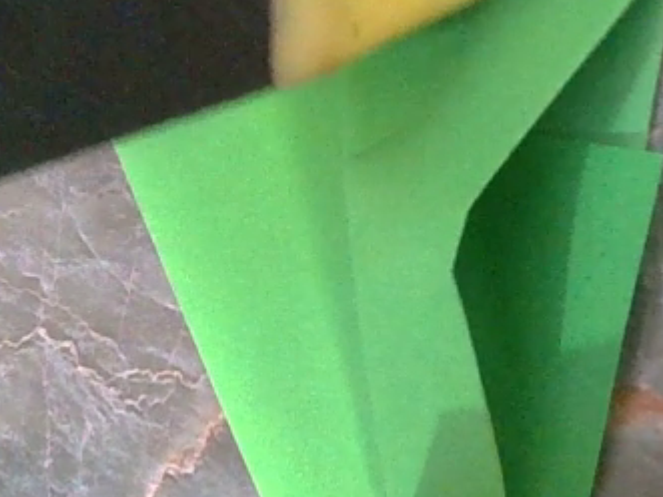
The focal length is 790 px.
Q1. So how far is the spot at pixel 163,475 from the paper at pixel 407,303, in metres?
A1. Roughly 0.055 metres

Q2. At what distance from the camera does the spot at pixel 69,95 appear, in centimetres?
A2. Roughly 6.5 centimetres

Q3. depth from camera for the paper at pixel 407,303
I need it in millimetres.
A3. Roughly 94 millimetres

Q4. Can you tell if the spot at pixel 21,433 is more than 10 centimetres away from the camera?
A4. Yes

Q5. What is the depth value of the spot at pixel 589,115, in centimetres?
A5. Roughly 8.4 centimetres

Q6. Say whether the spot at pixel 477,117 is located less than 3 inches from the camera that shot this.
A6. No

